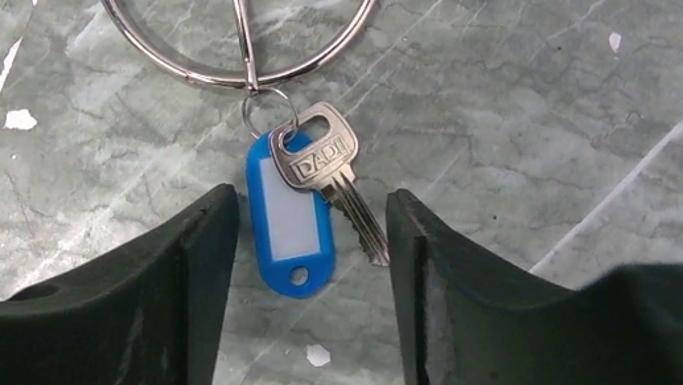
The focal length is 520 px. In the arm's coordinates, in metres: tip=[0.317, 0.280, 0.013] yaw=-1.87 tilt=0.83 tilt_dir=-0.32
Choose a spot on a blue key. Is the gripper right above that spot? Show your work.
Blue key: pixel (291, 221)
Where the gripper would land: (321, 192)
Offset right in the image ≈ -0.009 m
Offset up in the image ≈ -0.009 m
Image right, in the arm's axes = (cos(yaw), sin(yaw)) = (cos(-1.87), sin(-1.87)) = (-0.295, -0.956)
Image up, in the arm's axes = (-sin(yaw), cos(yaw)) = (0.956, -0.295)
Move = offset right * image right + offset up * image up = -0.009 * (-0.295, -0.956) + (-0.009) * (0.956, -0.295) = (-0.006, 0.011) m
Goal = tip + move = (0.317, 0.280) + (-0.006, 0.011) = (0.311, 0.291) m
Length of the move = sqrt((-0.006)^2 + 0.011^2) = 0.013 m
Lined up (within 0.02 m)? 0.013 < 0.02, so yes
